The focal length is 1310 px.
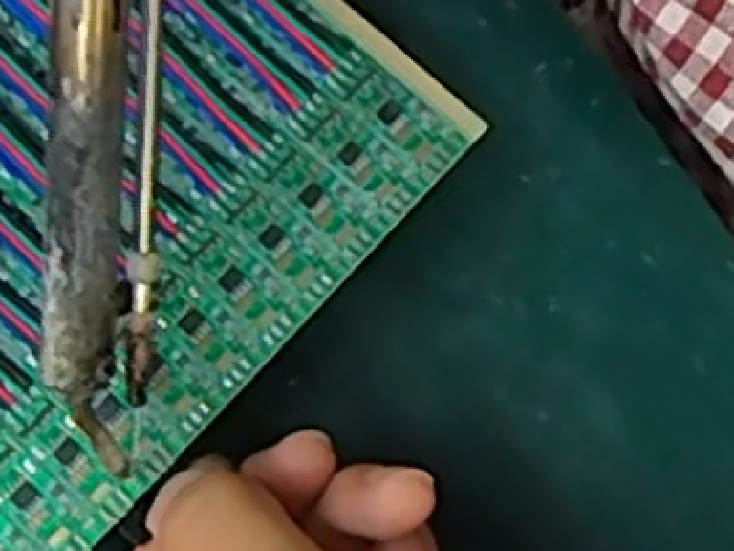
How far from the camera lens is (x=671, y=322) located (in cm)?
29.4

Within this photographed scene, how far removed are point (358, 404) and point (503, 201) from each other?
58 mm

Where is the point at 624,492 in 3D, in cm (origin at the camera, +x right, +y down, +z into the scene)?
(5.6, 4.7, 28.3)

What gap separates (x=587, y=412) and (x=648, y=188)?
0.055 m

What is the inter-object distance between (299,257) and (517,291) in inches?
2.22

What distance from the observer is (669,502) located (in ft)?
0.926

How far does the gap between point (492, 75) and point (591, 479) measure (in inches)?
3.84

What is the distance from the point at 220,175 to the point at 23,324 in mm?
51

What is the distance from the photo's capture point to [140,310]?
248 mm

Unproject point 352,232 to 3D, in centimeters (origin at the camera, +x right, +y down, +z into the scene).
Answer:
(-0.3, -0.9, 27.2)

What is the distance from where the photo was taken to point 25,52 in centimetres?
28.4

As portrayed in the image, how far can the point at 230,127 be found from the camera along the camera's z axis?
10.94 inches

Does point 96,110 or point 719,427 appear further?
point 719,427

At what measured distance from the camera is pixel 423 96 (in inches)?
10.94

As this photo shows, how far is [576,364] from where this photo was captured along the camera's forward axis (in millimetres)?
293

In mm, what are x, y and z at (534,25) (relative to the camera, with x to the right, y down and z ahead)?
(40, -59, 314)

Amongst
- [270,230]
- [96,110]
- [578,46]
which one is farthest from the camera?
[578,46]

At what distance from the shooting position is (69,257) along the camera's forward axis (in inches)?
8.91

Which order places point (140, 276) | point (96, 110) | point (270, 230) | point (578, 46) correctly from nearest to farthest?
point (96, 110) < point (140, 276) < point (270, 230) < point (578, 46)

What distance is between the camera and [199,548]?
233 millimetres

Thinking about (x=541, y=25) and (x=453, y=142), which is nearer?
(x=453, y=142)

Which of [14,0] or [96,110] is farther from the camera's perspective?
[14,0]

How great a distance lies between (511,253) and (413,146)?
0.042 m
